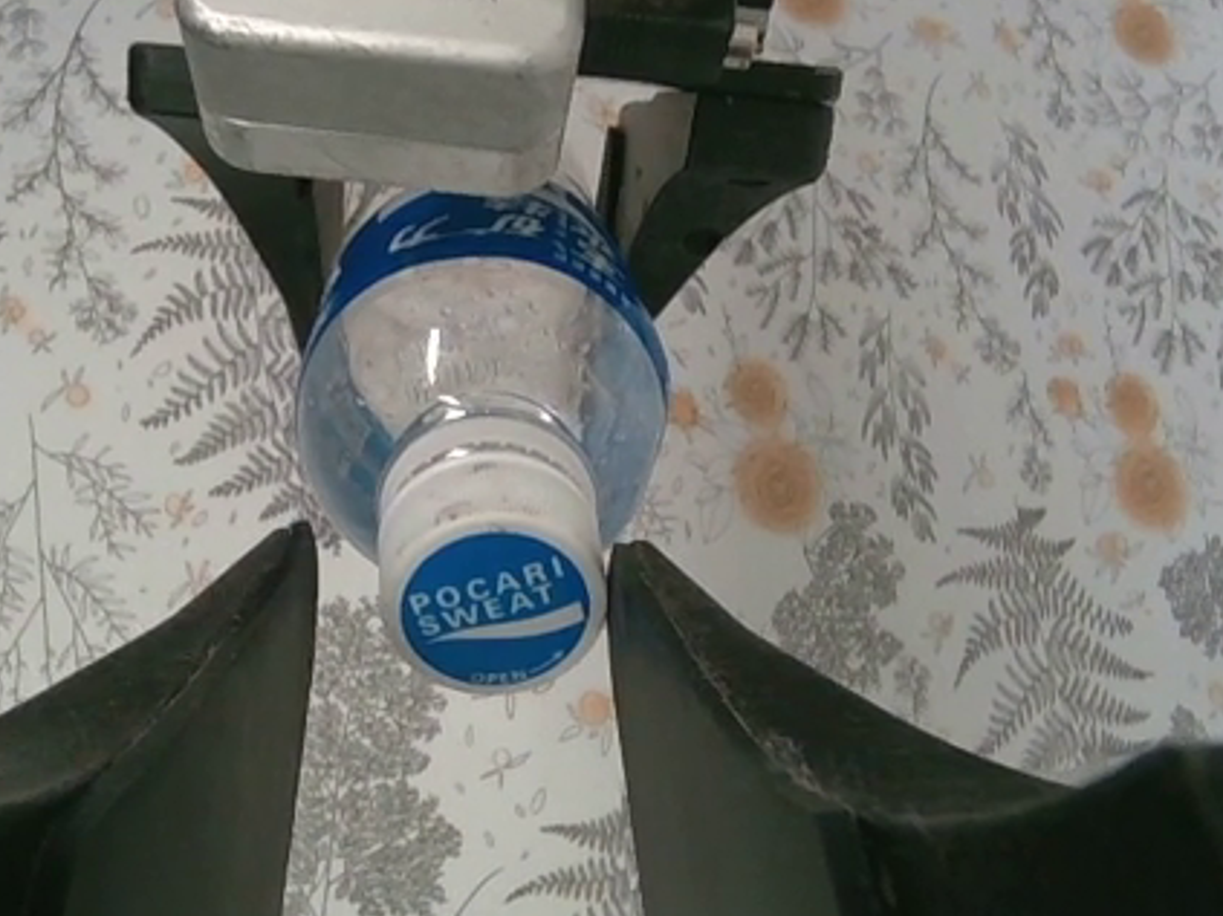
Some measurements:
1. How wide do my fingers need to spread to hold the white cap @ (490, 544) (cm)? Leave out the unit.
2.8
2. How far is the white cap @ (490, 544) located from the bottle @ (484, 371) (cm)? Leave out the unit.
3.5
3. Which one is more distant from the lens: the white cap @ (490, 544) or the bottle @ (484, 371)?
bottle
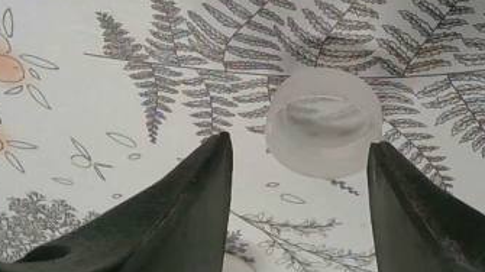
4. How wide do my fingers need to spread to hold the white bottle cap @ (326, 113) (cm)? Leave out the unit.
3.4
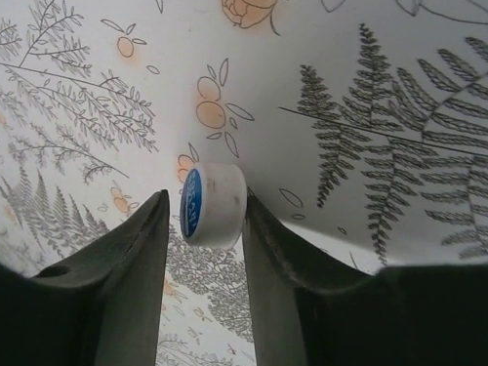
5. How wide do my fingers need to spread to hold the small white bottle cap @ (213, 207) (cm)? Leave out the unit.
2.4
